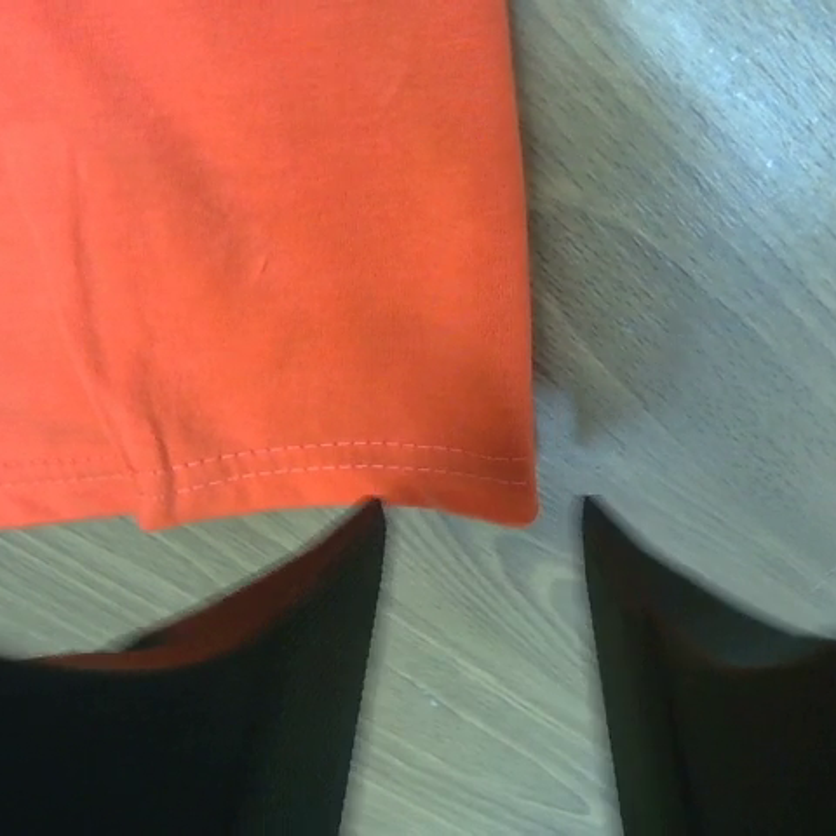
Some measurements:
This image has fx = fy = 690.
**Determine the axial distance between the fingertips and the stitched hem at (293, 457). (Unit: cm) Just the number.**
1.9

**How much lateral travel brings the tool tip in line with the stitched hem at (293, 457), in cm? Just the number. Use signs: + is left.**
4.5

